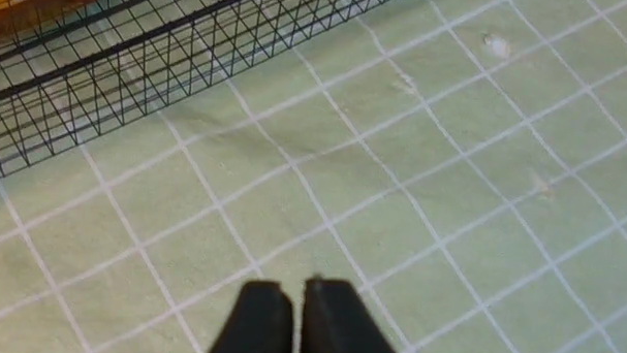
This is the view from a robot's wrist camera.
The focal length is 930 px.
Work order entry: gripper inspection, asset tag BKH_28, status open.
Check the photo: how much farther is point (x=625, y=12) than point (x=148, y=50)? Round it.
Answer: 8 centimeters.
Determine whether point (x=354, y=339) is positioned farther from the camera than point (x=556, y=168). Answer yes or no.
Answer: No.
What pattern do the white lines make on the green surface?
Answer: They form a grid of squares.
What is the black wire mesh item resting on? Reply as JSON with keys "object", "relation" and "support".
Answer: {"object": "black wire mesh item", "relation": "on", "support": "pale green surface with white grid lines"}
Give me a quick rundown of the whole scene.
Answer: The view looks down on a pale green surface marked with white lines, with a few light scuffs. A black wire mesh item runs across the top left, with something orange-brown showing in the corner behind it. Two dark, blurry gripper fingers stick up from the bottom edge.
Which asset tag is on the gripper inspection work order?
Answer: The asset tag is BKH_28.
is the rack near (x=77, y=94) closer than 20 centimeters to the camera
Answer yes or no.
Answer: No.
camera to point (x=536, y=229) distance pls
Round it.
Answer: 55 centimeters.
